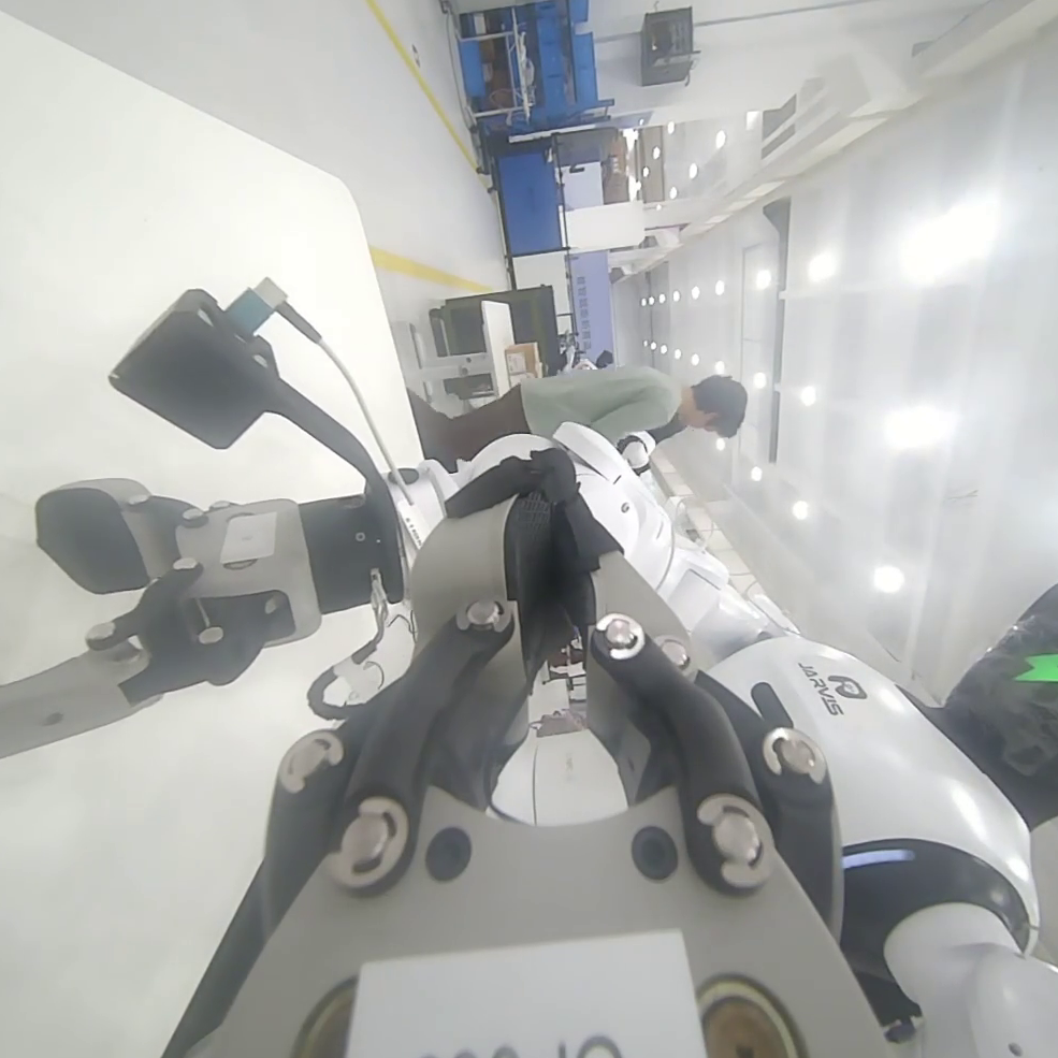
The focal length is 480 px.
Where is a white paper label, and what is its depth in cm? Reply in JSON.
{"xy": [607, 1010], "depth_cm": 4.8}
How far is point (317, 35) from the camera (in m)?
2.07
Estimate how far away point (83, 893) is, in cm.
27.4
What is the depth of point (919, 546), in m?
4.57
